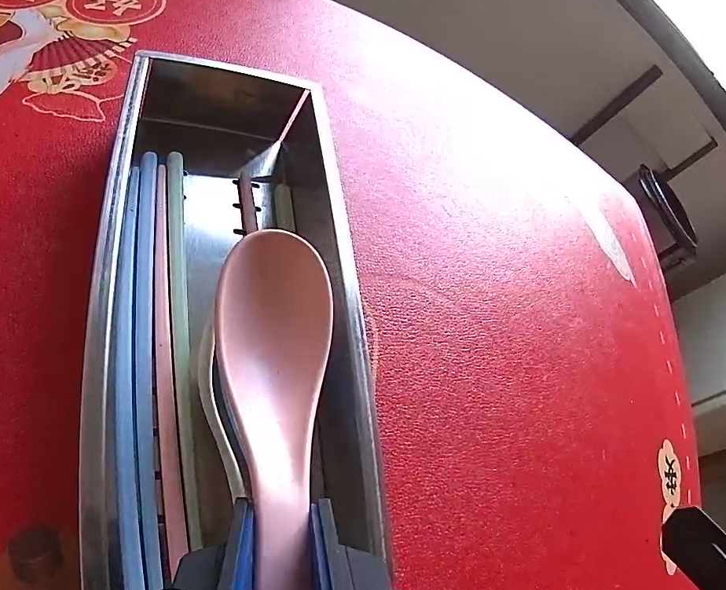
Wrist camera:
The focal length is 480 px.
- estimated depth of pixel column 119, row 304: 16.7 cm.
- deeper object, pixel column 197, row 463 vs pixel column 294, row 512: Pixel column 197, row 463.
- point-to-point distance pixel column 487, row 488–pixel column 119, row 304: 18.9 cm.
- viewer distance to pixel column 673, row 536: 12.0 cm.
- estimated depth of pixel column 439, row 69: 42.6 cm.
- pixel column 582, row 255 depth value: 39.0 cm.
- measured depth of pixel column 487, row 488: 22.1 cm.
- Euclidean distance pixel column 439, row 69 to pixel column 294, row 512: 42.9 cm.
